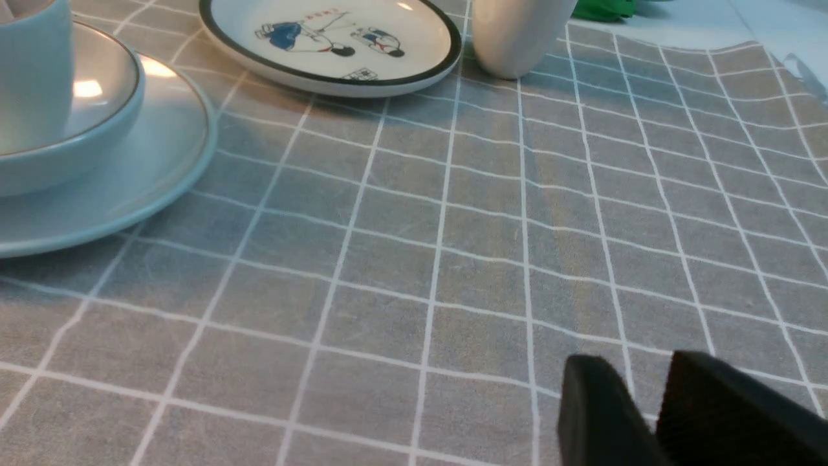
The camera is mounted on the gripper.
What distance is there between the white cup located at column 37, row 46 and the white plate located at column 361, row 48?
approx. 25 cm
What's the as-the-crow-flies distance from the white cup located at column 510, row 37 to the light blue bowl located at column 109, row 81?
approx. 27 cm
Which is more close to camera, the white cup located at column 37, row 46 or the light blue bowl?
the white cup
